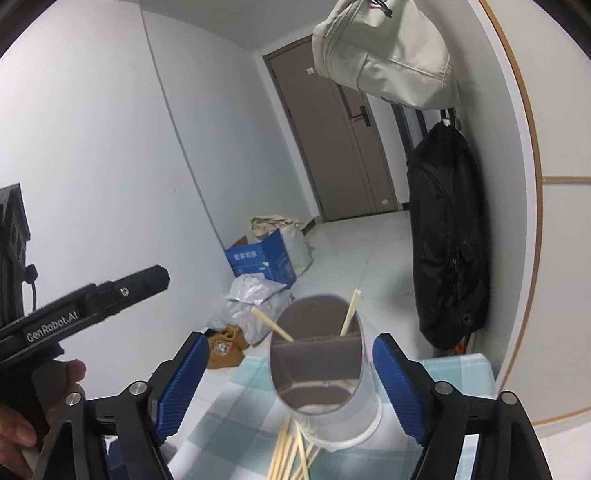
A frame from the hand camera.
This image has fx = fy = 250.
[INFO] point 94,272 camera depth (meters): 0.797
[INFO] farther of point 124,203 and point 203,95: point 203,95
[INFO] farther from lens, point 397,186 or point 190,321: point 397,186
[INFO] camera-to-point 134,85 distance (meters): 0.999
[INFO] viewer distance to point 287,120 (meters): 2.385
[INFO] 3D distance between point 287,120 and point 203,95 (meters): 1.080
